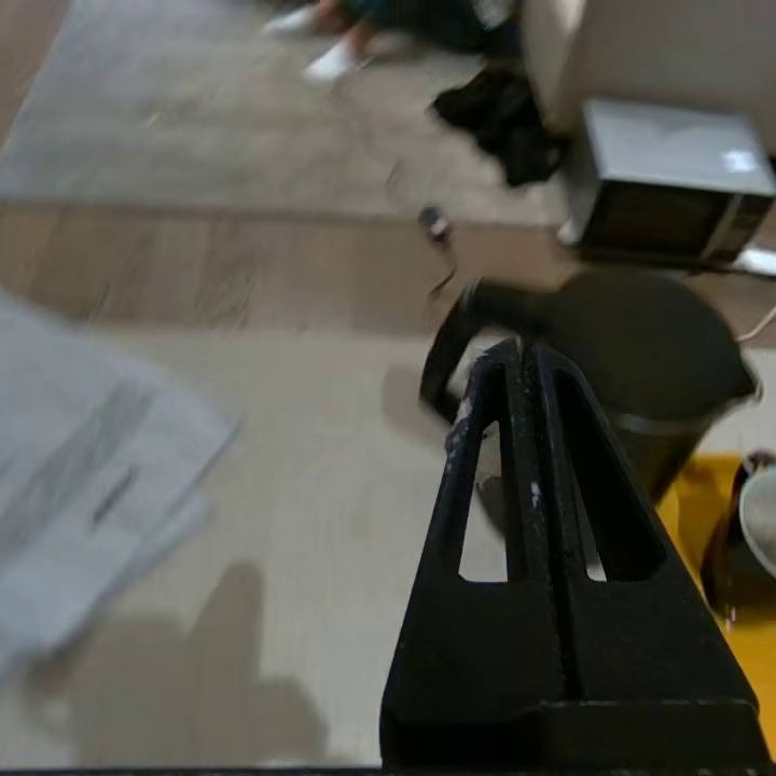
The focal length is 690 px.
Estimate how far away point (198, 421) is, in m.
0.528
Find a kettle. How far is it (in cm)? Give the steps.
Position in the image: (641, 357)
Endpoints: (452, 308), (724, 414)
Apparent size = √((724 − 452)² + (414 − 308)²) = 292 px
Actual size ≈ 16.6 cm
Depth = focal length × actual size / apparent size = 690 × 16.6 / 292 = 39.2 cm
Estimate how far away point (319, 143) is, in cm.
208.7
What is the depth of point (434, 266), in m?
1.865
